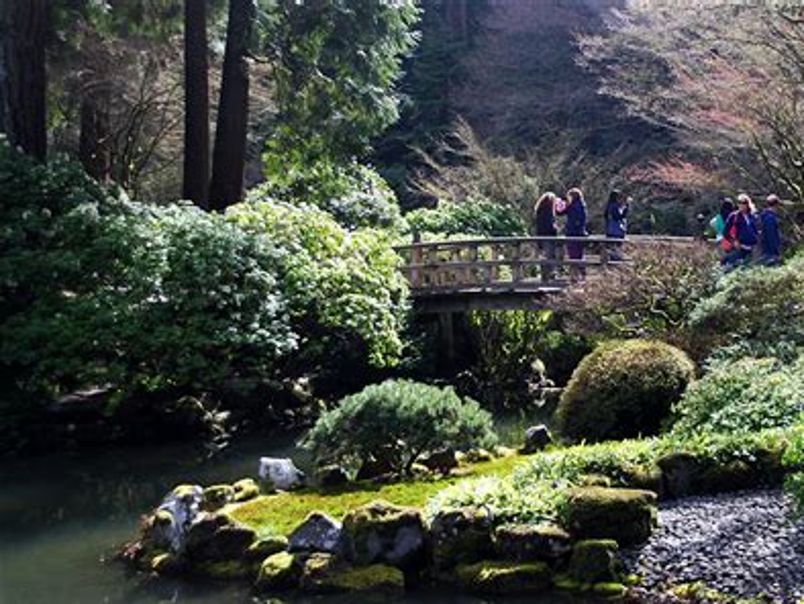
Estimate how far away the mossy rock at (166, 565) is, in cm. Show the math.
Edge pixels: (149, 564), (183, 564)
Physical size: about 28.9 cm
Size in pixels = 183 - 149 = 34 px
Focal length: about 1160 px
Distance from the camera = focal length * physical size / size in pixels = 1160 * 28.9 / 34 = 986.0 cm
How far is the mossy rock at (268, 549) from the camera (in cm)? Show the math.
Edge pixels: (244, 556), (286, 538)
Physical size: about 38.1 cm
Size in pixels = sqrt((286 - 244)^2 + (556 - 538)^2) = 46 px
Distance from the camera = focal length * physical size / size in pixels = 1160 * 38.1 / 46 = 960.8 cm
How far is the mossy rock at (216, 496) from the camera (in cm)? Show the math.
Edge pixels: (203, 496), (232, 496)
Physical size: about 28.3 cm
Size in pixels = 232 - 203 = 29 px
Distance from the camera = focal length * physical size / size in pixels = 1160 * 28.3 / 29 = 1132.0 cm
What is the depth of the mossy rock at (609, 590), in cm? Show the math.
Edge pixels: (591, 589), (627, 589)
Physical size: about 26.9 cm
Size in pixels = 627 - 591 = 36 px
Distance from the camera = focal length * physical size / size in pixels = 1160 * 26.9 / 36 = 866.8 cm
